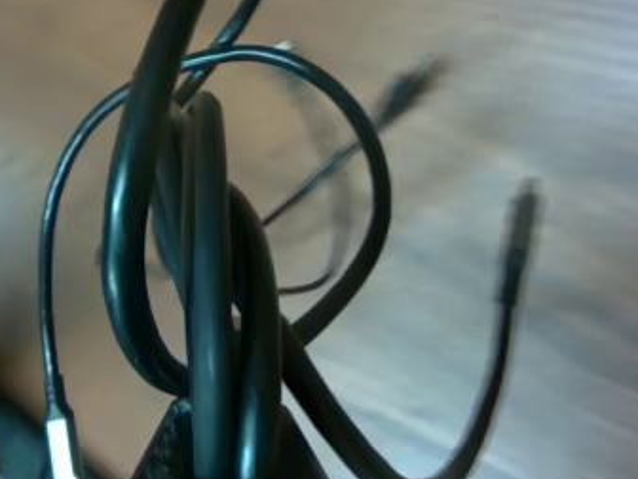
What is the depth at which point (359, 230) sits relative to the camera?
38.9cm

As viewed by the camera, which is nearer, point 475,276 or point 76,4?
point 475,276

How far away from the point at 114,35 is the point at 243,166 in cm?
15.2

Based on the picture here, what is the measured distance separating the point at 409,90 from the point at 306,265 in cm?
12.8

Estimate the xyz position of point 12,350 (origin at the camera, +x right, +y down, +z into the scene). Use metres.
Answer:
(-0.281, 0.102, 0.541)

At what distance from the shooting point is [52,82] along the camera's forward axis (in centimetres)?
48.2

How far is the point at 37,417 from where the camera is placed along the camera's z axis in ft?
1.739

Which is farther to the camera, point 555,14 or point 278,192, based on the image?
point 278,192

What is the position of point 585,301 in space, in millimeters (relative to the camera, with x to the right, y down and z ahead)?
(140, 32, 344)

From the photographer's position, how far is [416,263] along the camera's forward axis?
1.240 ft

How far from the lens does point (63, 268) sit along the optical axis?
50.3cm

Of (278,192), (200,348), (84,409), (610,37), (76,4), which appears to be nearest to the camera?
(200,348)

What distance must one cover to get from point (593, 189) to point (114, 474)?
418mm

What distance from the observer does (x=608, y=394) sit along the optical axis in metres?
0.346

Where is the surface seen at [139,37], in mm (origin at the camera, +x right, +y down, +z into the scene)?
(-134, -151, 440)

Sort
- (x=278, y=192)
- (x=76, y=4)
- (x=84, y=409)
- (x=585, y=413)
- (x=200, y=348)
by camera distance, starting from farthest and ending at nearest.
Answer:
(x=84, y=409)
(x=76, y=4)
(x=278, y=192)
(x=585, y=413)
(x=200, y=348)

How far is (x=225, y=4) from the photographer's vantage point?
1.333 feet

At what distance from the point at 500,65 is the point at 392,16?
2.74 inches

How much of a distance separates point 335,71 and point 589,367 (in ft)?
0.725

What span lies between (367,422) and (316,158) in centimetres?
17.2

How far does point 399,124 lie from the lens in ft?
1.219

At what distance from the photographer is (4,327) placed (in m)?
0.543

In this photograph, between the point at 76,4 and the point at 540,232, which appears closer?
the point at 540,232
